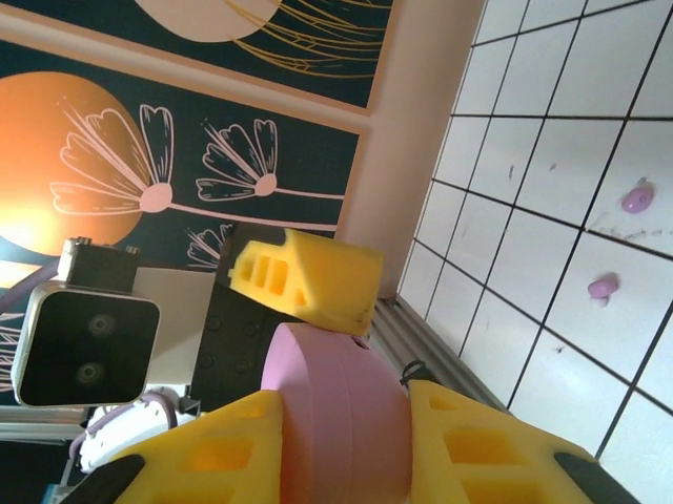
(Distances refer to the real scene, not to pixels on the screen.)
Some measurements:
The segment joining the spot at (223, 151) and the spot at (513, 149) has a length of 0.420 meters.
The segment joining the spot at (110, 32) and the spot at (455, 389) has a length of 0.662 meters.
The segment joining the spot at (232, 359) and the spot at (184, 34) has a length of 0.576 meters.
Depth-wise, of the spot at (232, 359) and the spot at (110, 32), the nearer is the spot at (232, 359).
Between the spot at (455, 389) and the spot at (184, 34), the greater distance from the camera belongs to the spot at (184, 34).
The spot at (247, 328) sits 0.178 meters from the camera.
